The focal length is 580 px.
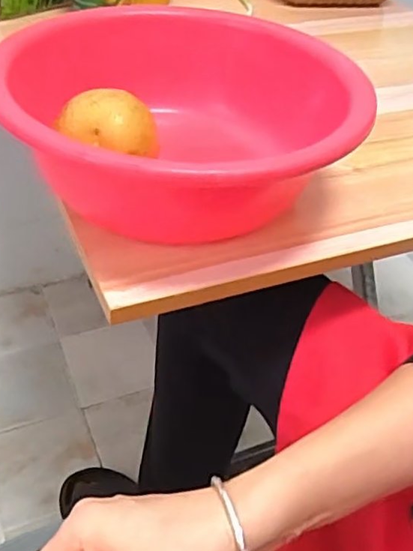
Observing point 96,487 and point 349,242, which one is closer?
point 349,242

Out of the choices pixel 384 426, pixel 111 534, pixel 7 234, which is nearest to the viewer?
pixel 111 534

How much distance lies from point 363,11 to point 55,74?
0.546m

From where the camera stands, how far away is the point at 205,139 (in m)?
0.537

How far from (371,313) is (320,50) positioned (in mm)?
222

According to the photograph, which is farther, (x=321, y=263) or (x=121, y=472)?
(x=121, y=472)

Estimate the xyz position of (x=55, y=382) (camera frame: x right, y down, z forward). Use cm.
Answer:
(-26.1, 18.5, 99.7)

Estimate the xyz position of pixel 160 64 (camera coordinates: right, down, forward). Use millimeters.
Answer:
(-43, -195, 530)

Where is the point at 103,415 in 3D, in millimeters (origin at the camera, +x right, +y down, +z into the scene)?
(-170, 232, 960)

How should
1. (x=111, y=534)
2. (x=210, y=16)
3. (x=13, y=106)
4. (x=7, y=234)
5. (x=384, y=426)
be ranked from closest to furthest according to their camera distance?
(x=111, y=534)
(x=384, y=426)
(x=13, y=106)
(x=210, y=16)
(x=7, y=234)

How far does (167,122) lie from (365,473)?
0.366 meters

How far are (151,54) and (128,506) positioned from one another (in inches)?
15.72

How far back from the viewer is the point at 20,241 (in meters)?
1.097

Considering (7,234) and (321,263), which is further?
(7,234)

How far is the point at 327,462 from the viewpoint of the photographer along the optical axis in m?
0.291

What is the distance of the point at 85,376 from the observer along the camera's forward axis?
1.012 metres

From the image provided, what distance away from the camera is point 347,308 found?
0.499 meters

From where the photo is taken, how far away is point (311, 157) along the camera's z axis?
348 mm

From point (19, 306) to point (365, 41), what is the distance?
76.2 centimetres

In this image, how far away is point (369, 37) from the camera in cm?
78.5

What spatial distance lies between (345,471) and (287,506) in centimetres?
3.7

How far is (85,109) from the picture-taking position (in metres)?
0.404

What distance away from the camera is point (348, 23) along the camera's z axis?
818 millimetres
